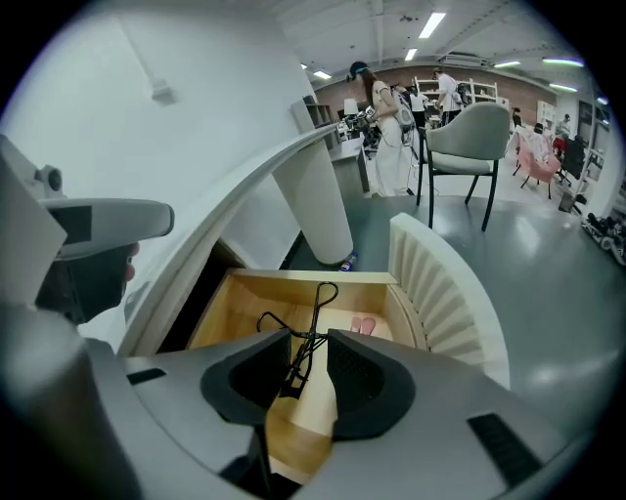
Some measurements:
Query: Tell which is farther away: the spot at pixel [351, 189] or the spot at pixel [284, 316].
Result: The spot at pixel [351, 189]
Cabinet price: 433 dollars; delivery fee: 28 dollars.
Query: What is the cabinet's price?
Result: 433 dollars
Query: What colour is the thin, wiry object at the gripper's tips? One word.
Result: Black
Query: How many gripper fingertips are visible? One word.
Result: Two
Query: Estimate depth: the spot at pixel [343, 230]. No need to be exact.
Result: 85cm
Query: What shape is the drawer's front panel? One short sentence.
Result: It is curved with a ridged surface.
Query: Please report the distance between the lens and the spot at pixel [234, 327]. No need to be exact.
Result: 24cm
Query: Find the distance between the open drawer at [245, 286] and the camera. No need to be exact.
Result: 26cm
